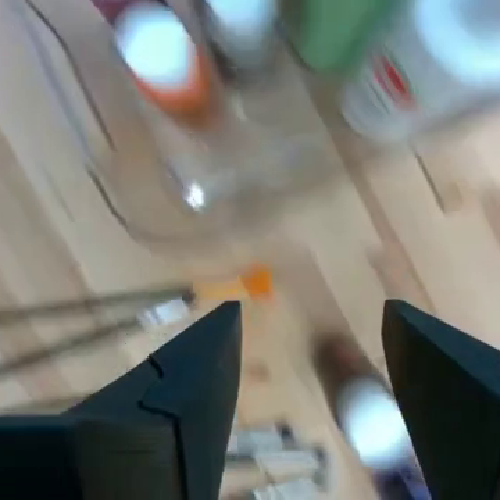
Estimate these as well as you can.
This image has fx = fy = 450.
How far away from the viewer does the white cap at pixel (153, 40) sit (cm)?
Around 17.4 cm.
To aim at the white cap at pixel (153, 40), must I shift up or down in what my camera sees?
Up.
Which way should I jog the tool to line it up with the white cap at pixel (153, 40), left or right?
Left.
